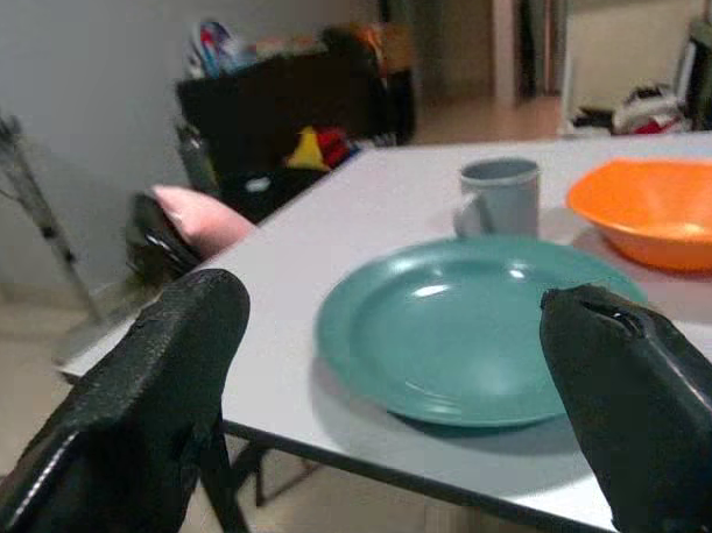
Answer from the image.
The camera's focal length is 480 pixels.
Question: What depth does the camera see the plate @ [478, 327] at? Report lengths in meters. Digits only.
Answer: 0.348

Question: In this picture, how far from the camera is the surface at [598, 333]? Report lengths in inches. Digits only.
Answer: 3.0

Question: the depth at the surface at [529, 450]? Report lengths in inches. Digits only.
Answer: 10.2

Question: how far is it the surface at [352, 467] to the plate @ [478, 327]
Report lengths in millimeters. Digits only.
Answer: 136

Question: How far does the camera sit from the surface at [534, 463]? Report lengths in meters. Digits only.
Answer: 0.251

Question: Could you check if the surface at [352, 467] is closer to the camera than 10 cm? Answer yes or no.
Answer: no

